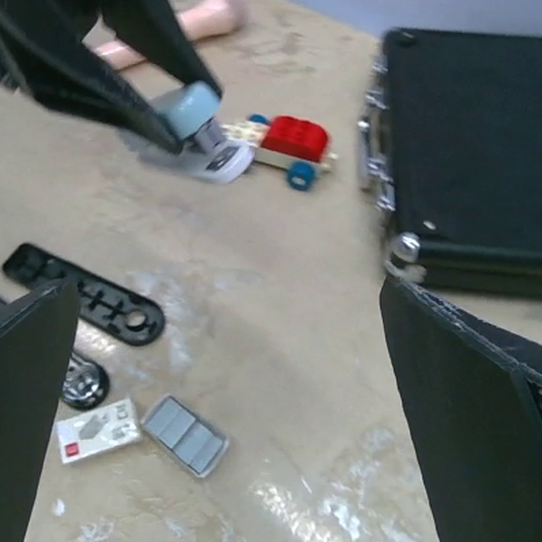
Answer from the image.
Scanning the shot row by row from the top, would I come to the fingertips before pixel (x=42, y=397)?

Yes.

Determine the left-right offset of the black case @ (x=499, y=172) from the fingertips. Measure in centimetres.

Right 22.3cm.

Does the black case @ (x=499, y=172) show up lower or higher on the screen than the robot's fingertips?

Higher.

